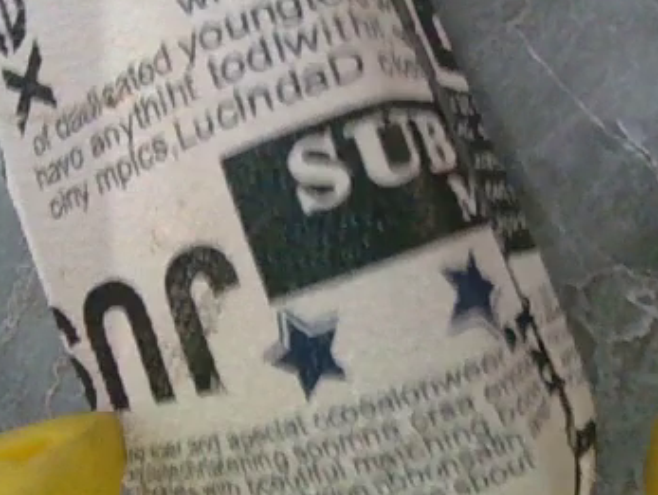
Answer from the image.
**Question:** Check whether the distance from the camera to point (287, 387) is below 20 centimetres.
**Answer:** yes

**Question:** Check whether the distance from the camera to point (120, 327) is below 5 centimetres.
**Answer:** no

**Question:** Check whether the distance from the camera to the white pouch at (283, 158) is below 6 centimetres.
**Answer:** no

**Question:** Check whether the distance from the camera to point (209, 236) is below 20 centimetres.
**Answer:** yes

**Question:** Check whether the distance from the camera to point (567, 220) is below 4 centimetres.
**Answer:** no

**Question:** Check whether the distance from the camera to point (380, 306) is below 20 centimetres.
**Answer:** yes

